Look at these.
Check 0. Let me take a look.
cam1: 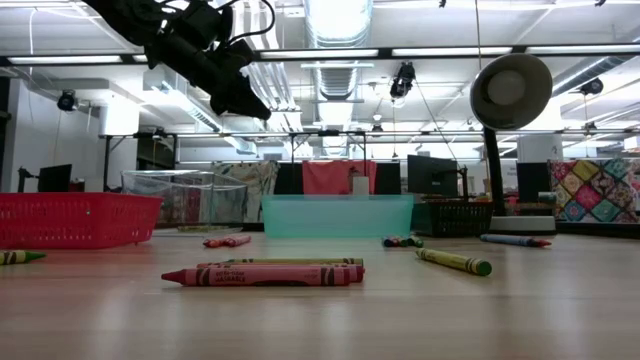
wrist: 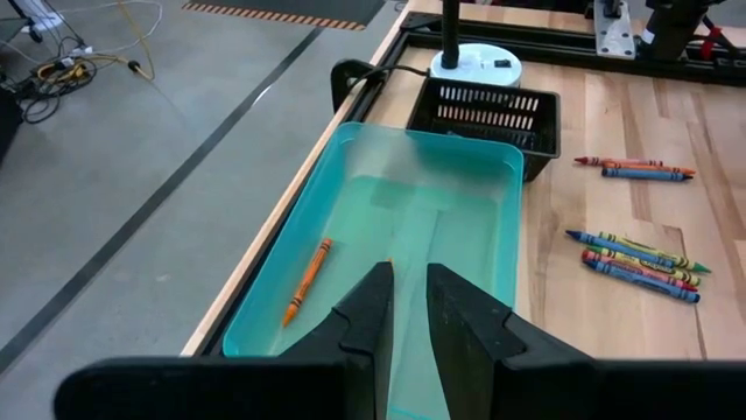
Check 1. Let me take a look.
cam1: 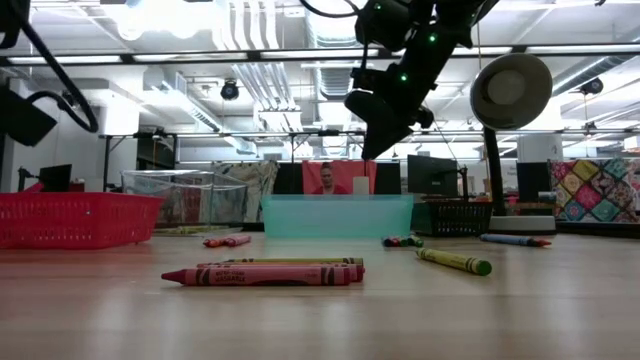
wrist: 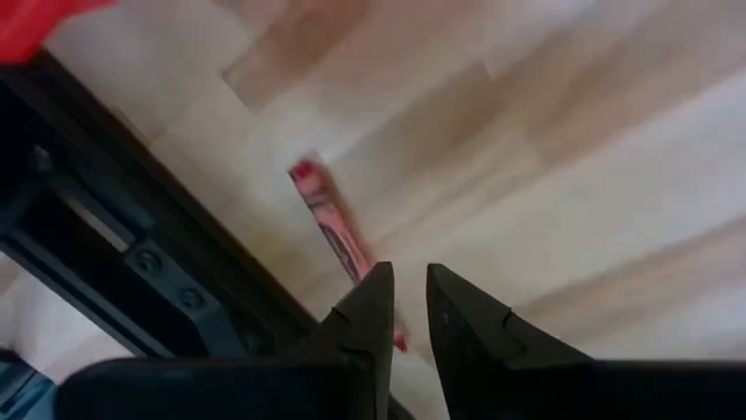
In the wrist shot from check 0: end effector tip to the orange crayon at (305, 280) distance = 244 millimetres.
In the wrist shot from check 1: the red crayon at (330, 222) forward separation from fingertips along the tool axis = 34 millimetres.
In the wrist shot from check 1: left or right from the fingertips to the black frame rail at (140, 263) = Left.
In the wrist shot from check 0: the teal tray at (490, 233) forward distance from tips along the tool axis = 248 millimetres.
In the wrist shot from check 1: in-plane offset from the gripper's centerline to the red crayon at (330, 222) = Left 27 millimetres, up 5 millimetres.
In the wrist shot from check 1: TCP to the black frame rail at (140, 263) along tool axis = 26 millimetres.
